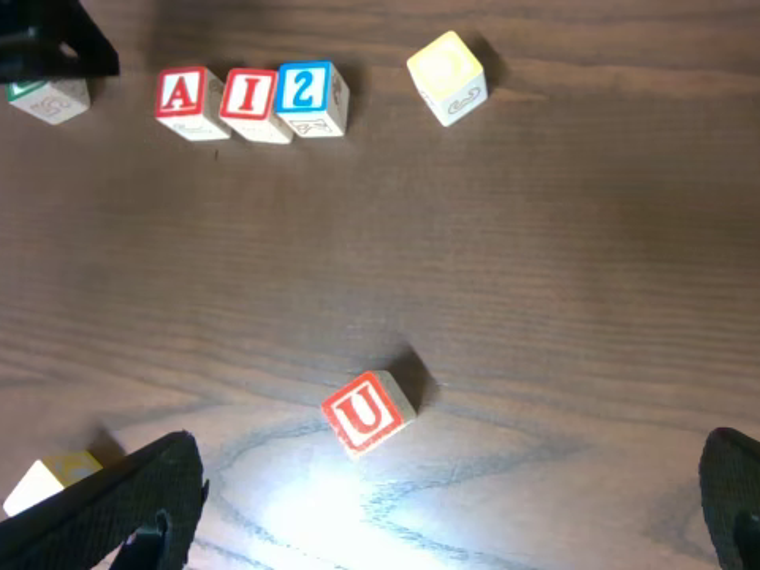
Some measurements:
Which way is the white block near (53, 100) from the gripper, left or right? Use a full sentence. Horizontally, the white block near (53, 100) is offset from the gripper to the left.
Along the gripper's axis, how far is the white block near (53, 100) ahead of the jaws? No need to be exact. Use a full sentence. In the gripper's forward direction, the gap from the tips to the white block near (53, 100) measures 10 inches.
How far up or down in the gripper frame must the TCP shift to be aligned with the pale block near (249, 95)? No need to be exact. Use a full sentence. The up/down offset of the pale block near (249, 95) from the tool axis, in the gripper's frame, is 2 inches up.
